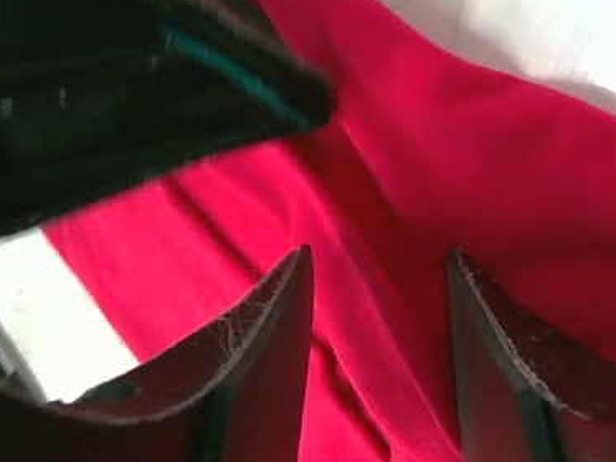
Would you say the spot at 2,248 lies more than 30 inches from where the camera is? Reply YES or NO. NO.
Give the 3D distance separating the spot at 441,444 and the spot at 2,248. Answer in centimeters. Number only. 37.5
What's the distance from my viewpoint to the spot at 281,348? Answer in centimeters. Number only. 10.5
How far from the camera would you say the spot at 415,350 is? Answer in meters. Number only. 0.151
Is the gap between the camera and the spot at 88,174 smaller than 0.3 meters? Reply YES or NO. YES.
